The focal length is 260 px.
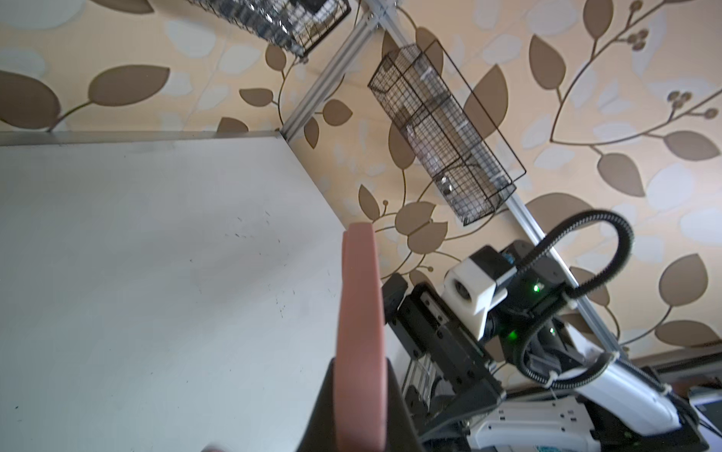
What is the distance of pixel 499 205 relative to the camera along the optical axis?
497 millimetres

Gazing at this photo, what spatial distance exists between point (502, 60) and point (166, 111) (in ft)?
2.305

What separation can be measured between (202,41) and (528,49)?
0.633 meters

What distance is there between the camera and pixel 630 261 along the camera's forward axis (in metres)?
0.569

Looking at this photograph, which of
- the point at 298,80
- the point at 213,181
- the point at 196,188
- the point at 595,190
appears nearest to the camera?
the point at 196,188

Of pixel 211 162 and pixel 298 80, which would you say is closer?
pixel 211 162

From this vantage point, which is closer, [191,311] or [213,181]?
[191,311]

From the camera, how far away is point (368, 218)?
0.813m

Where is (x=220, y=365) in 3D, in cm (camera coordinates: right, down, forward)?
(-20.6, 19.0, 37.2)

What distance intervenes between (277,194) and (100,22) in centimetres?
37.7

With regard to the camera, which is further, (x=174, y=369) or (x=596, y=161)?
(x=596, y=161)

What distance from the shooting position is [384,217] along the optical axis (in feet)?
2.589

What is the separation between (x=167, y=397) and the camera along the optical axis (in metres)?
0.315

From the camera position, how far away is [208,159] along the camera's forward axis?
1.779 ft

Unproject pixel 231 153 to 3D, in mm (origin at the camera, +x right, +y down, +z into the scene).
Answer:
(-303, -159, 597)

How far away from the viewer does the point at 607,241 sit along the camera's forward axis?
576mm

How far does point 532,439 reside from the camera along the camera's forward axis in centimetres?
41.4

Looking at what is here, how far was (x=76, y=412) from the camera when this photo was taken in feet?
0.860

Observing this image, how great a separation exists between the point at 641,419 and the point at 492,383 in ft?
1.007

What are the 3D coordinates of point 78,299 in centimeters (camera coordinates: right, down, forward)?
(-33.8, 8.2, 30.3)

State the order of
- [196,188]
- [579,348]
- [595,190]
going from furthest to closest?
1. [595,190]
2. [196,188]
3. [579,348]

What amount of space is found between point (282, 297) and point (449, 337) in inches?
13.95

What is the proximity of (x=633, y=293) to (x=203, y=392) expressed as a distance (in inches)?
34.27
